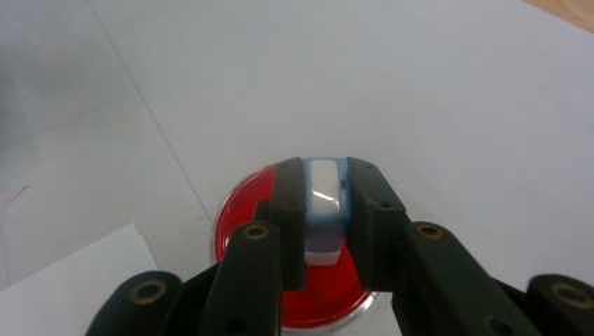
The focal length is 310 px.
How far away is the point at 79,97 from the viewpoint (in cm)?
20.4

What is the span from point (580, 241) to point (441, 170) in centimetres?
6.9

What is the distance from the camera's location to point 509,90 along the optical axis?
19.8 cm

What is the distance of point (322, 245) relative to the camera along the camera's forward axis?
9.6 centimetres

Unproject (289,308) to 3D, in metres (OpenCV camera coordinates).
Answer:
(-0.003, 0.056, 0.120)

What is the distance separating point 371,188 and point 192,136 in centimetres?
13.4

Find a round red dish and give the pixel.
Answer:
(248, 206)

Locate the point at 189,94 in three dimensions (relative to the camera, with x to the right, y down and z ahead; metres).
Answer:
(-0.071, -0.049, 0.202)

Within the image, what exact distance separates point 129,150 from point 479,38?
0.256m

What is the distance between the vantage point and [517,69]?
0.682 ft

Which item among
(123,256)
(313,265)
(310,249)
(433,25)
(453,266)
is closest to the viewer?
(453,266)

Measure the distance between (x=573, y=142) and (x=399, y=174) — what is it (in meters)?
0.106

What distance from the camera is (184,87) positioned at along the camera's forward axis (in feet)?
0.677

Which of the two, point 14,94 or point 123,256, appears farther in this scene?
point 14,94

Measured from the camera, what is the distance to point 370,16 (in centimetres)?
24.4

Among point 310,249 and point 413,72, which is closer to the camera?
point 310,249

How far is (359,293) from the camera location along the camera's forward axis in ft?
0.398

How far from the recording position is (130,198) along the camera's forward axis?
16.3cm
